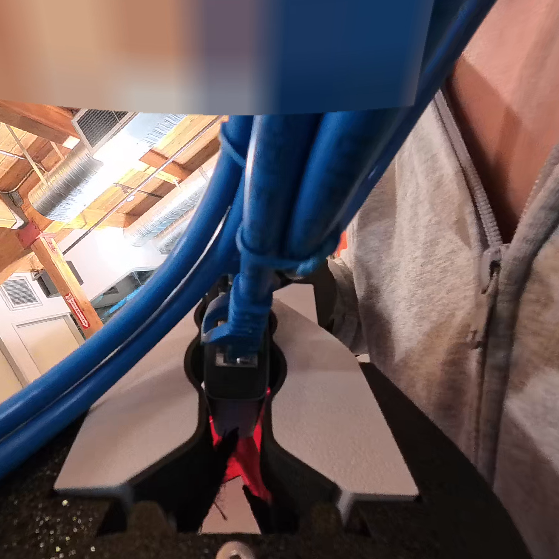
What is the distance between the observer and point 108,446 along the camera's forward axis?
0.062 m

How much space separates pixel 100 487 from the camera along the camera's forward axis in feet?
0.176

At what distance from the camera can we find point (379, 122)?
0.173 feet

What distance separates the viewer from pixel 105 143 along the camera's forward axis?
2.601m

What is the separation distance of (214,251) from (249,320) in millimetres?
19

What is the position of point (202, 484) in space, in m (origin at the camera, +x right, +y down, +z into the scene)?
(-0.018, 0.047, 0.070)

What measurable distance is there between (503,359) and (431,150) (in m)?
0.101

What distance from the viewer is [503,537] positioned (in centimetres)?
5.7

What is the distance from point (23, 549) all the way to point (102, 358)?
3.5 centimetres

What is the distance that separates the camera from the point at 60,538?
4.5 centimetres

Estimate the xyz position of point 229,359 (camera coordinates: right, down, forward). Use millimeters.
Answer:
(-15, 23, 92)

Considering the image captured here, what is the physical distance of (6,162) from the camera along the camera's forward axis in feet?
10.718

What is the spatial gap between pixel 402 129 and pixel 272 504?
11.1 centimetres

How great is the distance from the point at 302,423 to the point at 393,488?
0.068 ft

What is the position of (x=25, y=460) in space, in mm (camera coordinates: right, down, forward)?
(-50, 36, 57)

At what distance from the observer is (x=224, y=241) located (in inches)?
2.97

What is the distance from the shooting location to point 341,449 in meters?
0.069

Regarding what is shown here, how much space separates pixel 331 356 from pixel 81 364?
0.064 m
